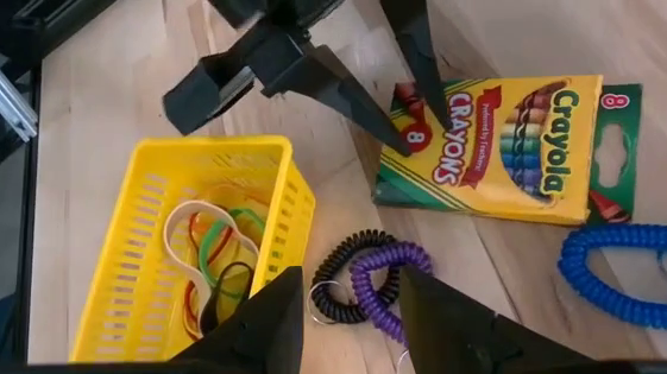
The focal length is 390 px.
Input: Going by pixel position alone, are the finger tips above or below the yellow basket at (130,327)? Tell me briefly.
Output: The finger tips appear above the yellow basket at (130,327) in the picture.
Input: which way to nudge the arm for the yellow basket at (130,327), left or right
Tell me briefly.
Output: left
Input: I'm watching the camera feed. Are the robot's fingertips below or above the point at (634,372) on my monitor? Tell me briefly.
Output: The robot's fingertips appear above the point at (634,372) in the photo.
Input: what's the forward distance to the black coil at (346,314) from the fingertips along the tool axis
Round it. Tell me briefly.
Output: 8 centimeters along the approach axis.
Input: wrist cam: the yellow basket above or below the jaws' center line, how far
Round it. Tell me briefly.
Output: Jog 9 centimeters down.
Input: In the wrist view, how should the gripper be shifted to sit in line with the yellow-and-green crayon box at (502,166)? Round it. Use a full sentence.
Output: Move 8 centimeters to the right and 1 centimeter up to align with the yellow-and-green crayon box.
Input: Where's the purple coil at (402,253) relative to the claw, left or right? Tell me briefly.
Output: Looks like right.
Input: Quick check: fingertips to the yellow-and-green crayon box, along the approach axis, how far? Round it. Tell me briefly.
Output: 8 centimeters forward.
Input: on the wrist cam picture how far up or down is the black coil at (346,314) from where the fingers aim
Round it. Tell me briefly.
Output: Roughly 6 centimeters down.
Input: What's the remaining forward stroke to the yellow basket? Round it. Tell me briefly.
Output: 10 centimeters.
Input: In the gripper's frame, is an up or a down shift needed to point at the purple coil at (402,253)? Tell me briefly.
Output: Go down.
